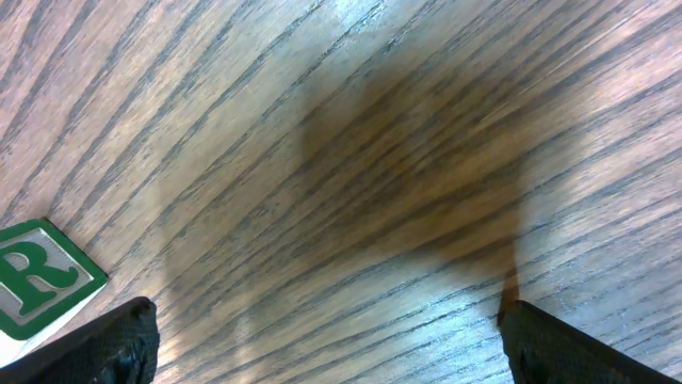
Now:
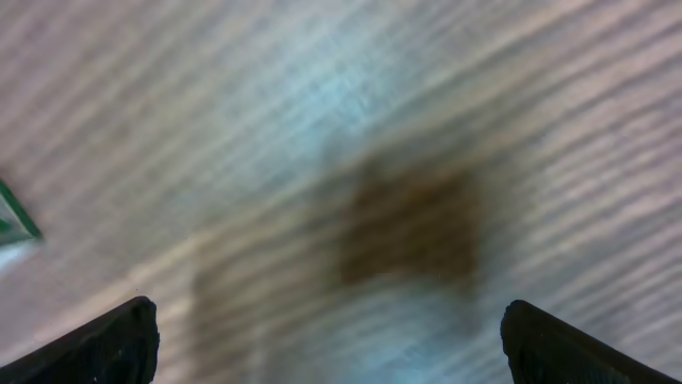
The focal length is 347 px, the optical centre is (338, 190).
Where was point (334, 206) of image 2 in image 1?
[454, 224]
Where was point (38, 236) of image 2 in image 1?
[104, 277]
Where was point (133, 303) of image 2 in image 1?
on the gripper
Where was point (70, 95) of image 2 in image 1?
[101, 113]
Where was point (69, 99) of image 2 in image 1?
[101, 119]
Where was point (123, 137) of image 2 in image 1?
[176, 159]
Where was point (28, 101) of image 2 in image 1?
[54, 126]
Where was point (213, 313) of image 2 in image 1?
[313, 345]
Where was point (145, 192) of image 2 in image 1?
[215, 223]
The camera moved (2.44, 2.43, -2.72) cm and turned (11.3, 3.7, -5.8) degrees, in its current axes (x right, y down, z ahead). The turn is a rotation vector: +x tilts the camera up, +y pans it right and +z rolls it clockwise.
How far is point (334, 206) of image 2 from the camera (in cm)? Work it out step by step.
In image 1: (454, 224)
Lens distortion: small
Corrected for the turn = (454, 224) rotated by (-11.3, -3.7, 5.8) degrees = (426, 305)
Shift in y = 305 - 206 = 99 px
Pixels from centre = 305 - 190 = 115 px
Depth = (focal length * move down - pixels from centre * move ahead) / shift = (347 * 2.43 - 115 * (-2.72)) / 99 = (843.21 - (-312.8)) / 99 = 1156.01 / 99 = 11.7 cm
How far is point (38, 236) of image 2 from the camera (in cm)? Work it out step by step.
In image 1: (104, 277)
Lens distortion: small
Corrected for the turn = (104, 277) rotated by (-11.3, -3.7, 5.8) degrees = (40, 332)
Shift in y = 332 - 236 = 96 px
Pixels from centre = 332 - 190 = 142 px
Depth = (focal length * move down - pixels from centre * move ahead) / shift = (347 * 2.43 - 142 * (-2.72)) / 96 = (843.21 - (-386.24)) / 96 = 1229.45 / 96 = 12.8 cm
